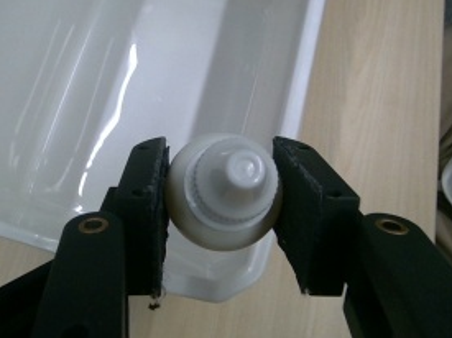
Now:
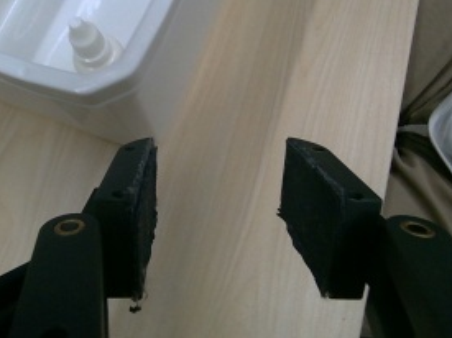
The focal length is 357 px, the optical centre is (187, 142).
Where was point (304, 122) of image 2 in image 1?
hidden
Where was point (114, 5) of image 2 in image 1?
[159, 108]
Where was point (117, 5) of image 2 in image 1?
[163, 108]
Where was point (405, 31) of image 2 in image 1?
[426, 118]
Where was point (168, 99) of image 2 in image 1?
hidden
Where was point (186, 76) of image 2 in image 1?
hidden
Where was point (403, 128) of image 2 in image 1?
hidden
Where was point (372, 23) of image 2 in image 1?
[396, 112]
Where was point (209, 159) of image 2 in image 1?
hidden
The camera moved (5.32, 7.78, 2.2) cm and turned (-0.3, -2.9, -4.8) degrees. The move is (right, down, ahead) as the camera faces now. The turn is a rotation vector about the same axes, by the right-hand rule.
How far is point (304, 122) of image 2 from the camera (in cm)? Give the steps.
In image 1: hidden, so can't triangulate
Depth ≈ 24.9 cm
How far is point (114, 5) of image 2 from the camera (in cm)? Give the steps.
In image 1: (159, 108)
Lens distortion: small
Without the rotation = (159, 108) rotated by (0.3, 2.9, 4.8) degrees = (180, 105)
Shift in y = 105 − 5 = 100 px
Pixels from centre = 105 − 142 = -37 px
Depth = (focal length × move down − pixels from centre × move ahead) / shift = (357 × 7.78 − (-37) × 2.2) / 100 = (2777.46 − (-81.4)) / 100 = 2858.86 / 100 = 28.6 cm
